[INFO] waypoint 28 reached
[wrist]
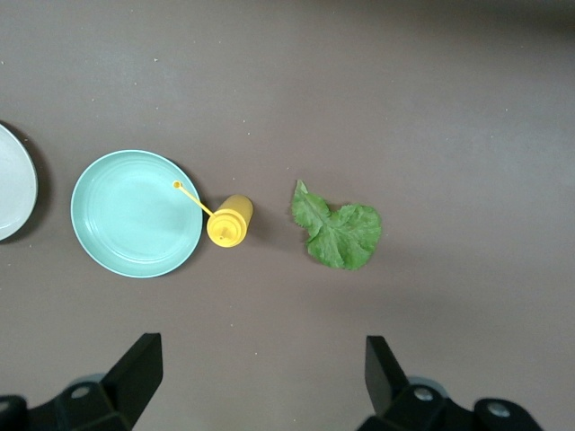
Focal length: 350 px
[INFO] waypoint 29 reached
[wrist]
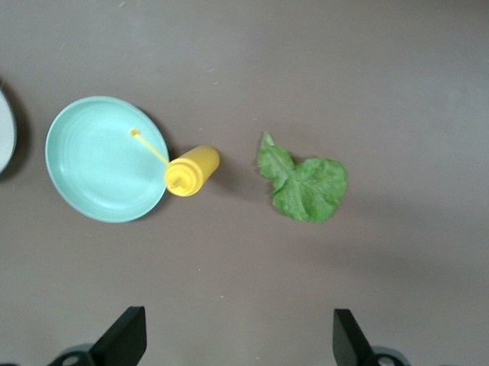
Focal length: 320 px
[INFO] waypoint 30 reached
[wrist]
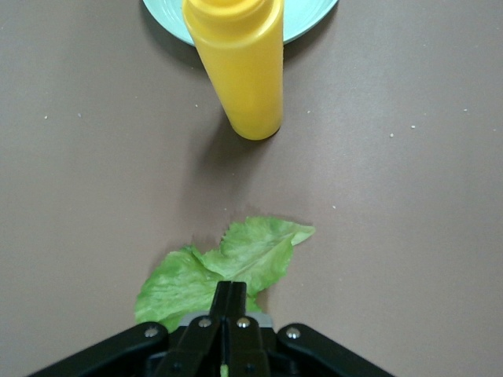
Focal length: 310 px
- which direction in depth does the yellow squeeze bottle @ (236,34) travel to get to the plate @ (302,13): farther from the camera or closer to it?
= farther
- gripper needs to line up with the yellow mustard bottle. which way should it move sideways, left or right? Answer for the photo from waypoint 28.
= left
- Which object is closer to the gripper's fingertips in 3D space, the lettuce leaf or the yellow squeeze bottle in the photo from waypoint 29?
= yellow squeeze bottle
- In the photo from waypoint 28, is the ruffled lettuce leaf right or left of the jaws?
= right
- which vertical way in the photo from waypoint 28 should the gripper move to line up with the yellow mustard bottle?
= up
